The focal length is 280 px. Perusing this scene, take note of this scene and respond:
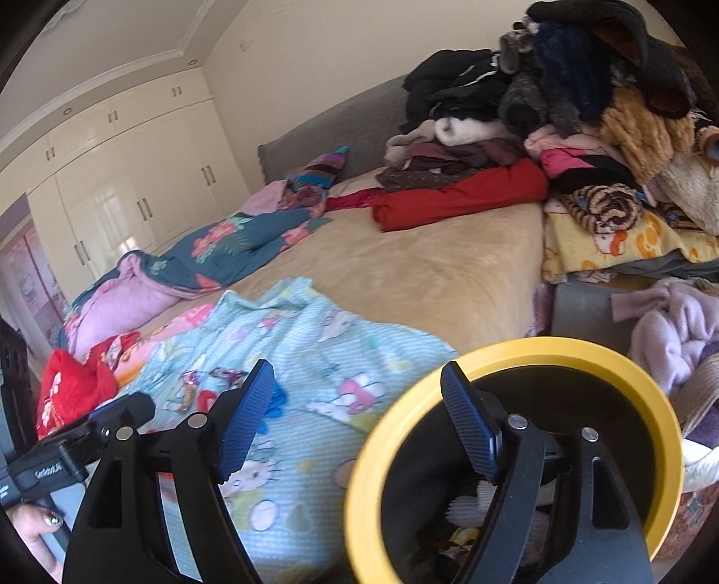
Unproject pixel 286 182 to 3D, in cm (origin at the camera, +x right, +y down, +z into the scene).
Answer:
(-43.0, -67.6, 152.0)

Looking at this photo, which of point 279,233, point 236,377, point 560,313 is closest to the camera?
point 236,377

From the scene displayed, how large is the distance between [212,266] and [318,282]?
52.0cm

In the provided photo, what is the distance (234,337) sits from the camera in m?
0.484

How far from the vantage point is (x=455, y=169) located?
75.7 cm

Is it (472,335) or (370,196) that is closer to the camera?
(472,335)

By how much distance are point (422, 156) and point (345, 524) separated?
0.866 meters

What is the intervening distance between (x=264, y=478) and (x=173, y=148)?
3187 millimetres

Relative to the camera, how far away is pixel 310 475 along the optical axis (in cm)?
21.9

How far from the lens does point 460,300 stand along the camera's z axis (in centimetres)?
39.5

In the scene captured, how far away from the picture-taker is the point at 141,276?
100.6cm

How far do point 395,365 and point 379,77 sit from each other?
1.762m

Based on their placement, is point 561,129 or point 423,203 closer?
point 561,129

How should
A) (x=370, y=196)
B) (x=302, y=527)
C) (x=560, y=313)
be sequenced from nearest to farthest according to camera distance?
(x=302, y=527) → (x=560, y=313) → (x=370, y=196)

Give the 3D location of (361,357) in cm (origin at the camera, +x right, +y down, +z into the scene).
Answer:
(0.5, 7.5, 32.7)

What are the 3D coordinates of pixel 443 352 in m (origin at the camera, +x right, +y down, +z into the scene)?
(0.107, 0.071, 0.329)

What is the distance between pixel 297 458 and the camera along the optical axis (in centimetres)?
23.8

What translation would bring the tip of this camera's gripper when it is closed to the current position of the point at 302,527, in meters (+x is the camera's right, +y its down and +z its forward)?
(-0.051, 0.173, 0.051)

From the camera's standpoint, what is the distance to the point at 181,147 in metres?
2.197

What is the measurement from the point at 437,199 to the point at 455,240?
0.194 meters

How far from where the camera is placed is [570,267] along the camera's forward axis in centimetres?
53.1

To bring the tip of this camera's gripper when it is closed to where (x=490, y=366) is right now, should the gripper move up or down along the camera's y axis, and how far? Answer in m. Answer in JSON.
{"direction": "down", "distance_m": 0.032}

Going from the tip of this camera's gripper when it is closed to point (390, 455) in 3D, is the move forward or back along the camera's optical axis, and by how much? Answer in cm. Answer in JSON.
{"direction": "forward", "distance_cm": 7.0}

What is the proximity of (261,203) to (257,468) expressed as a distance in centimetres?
136.9

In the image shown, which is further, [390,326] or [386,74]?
[386,74]

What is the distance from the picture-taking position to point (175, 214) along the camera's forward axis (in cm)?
230.9

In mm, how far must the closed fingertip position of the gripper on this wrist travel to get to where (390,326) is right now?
241
